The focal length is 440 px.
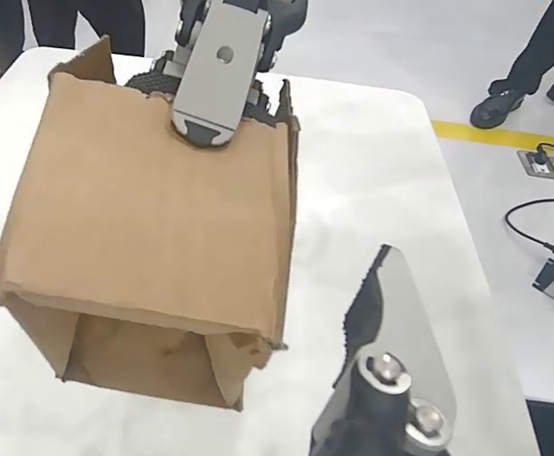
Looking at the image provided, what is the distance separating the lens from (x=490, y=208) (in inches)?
58.66

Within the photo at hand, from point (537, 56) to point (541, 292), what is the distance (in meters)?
0.82

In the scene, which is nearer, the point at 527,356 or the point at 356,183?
the point at 356,183

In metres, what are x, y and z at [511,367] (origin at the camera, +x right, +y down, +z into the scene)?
(0.188, 0.114, 0.415)

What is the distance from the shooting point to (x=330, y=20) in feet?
7.37

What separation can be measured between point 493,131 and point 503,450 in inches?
62.75

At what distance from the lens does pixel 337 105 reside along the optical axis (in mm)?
638

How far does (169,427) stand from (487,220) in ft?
4.41

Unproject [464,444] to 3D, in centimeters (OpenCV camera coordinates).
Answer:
(13.4, 15.8, 35.9)

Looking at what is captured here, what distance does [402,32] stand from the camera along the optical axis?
7.330 feet

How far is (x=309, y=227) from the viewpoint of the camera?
0.47m

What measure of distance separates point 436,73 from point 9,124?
6.130 ft

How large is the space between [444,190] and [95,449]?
0.46m

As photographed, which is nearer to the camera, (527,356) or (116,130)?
(116,130)

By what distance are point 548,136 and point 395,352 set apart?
1942mm

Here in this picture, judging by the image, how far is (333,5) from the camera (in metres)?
2.37

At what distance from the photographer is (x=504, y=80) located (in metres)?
1.78

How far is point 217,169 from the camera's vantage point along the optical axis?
0.424 ft

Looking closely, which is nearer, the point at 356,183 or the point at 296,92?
the point at 356,183

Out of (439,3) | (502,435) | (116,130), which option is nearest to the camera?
(116,130)

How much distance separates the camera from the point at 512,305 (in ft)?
4.14

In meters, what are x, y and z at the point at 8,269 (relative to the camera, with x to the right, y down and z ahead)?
(-0.057, 0.009, 0.083)

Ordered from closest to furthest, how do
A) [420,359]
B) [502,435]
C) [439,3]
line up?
[420,359]
[502,435]
[439,3]
